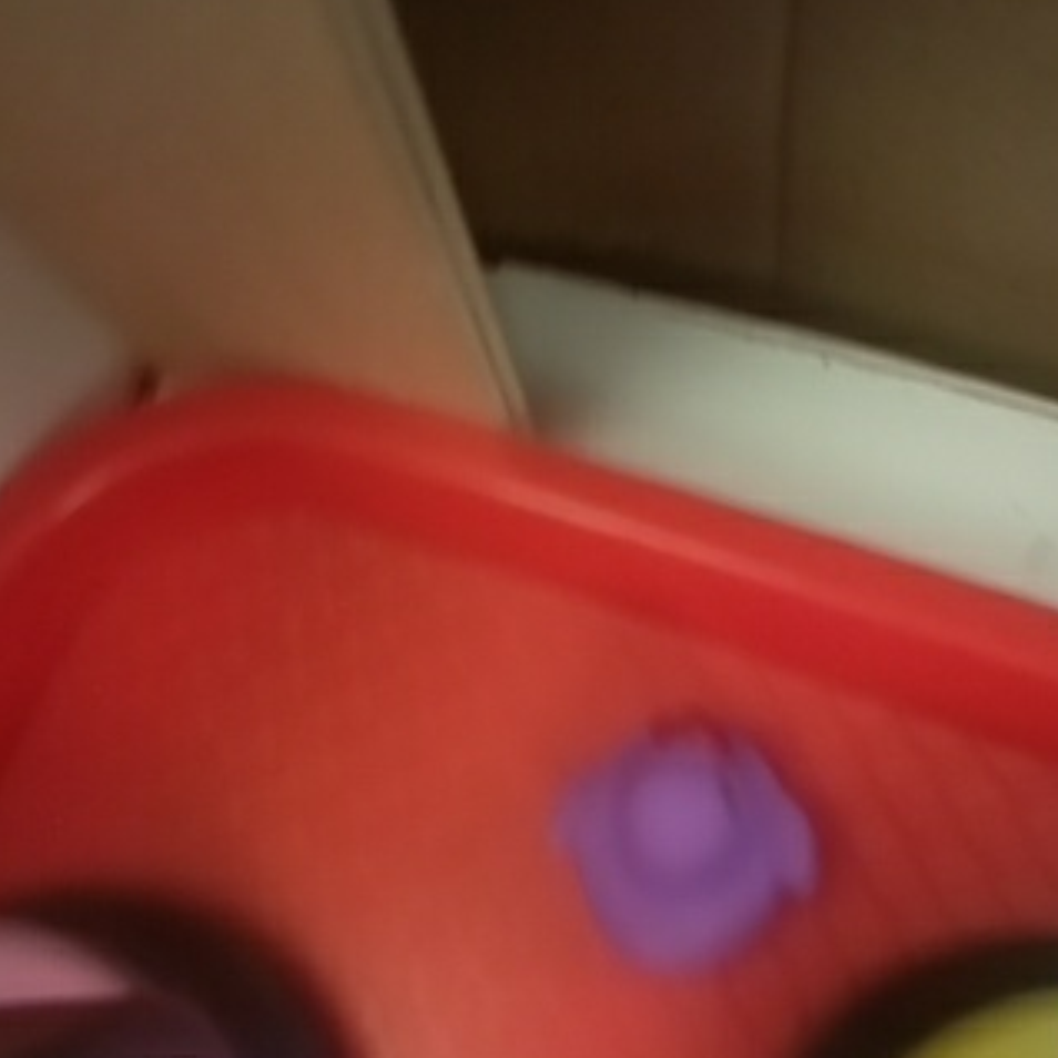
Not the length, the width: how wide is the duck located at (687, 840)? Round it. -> ~0.03m
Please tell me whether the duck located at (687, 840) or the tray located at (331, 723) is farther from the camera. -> the tray
